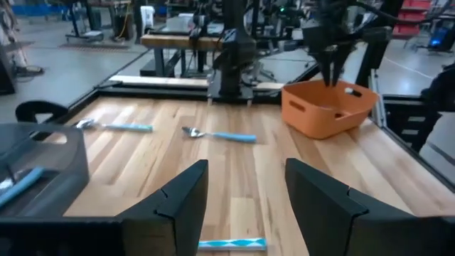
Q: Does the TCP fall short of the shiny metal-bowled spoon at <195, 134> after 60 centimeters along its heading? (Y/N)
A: N
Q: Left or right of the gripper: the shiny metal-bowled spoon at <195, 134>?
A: left
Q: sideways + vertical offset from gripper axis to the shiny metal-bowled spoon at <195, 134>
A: left by 8.3 centimeters, down by 11.9 centimeters
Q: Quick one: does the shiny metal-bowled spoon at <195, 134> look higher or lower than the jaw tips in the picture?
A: higher
